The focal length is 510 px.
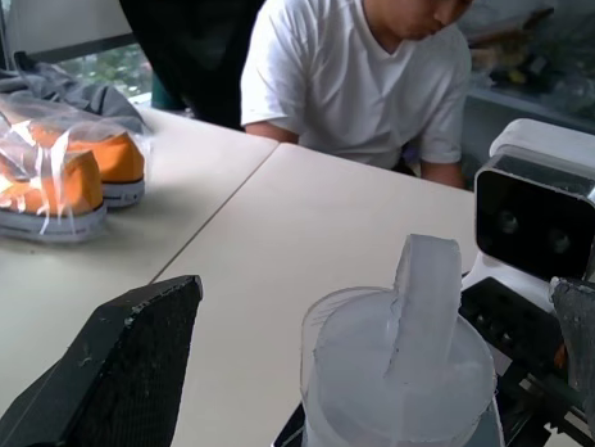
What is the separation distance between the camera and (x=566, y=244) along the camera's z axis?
15.4 cm

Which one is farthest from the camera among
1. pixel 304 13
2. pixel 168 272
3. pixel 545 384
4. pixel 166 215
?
pixel 304 13

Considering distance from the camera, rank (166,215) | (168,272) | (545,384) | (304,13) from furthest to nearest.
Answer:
(304,13) > (166,215) > (168,272) > (545,384)

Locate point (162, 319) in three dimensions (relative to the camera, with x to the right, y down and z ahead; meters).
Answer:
(-0.022, 0.016, 0.083)

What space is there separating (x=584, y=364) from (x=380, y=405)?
1.48 inches

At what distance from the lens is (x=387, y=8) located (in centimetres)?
88.5

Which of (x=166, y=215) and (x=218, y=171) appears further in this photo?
(x=218, y=171)

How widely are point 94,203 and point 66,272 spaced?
6.8cm

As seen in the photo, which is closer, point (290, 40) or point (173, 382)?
point (173, 382)

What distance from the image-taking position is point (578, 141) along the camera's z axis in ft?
0.51

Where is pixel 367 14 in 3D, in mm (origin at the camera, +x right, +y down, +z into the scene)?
(126, -372, 921)

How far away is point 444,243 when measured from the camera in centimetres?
9.9

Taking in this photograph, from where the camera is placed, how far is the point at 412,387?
0.310 ft

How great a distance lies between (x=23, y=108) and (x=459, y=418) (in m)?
0.50

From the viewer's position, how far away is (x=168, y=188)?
58.2cm

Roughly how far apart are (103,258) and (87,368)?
41.6 centimetres

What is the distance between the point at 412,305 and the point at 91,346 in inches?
2.21

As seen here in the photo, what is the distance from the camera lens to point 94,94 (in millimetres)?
686

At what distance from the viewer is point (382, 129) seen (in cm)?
102.0

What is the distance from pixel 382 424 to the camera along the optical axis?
3.60 inches

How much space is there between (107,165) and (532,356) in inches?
17.45

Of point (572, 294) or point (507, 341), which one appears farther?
point (507, 341)

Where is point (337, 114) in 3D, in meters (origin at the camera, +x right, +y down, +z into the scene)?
(0.079, -0.207, 0.989)
